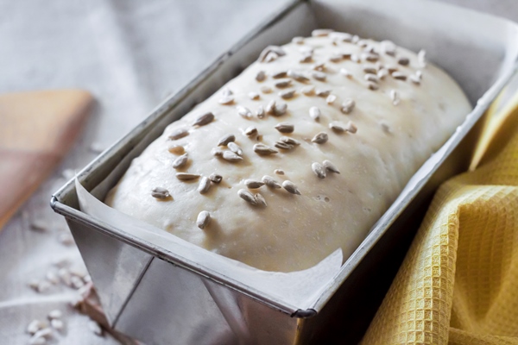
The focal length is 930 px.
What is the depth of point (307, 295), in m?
0.38
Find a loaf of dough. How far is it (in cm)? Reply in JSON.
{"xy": [294, 151], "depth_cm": 44.3}
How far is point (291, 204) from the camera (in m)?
0.42
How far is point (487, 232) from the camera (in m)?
0.45
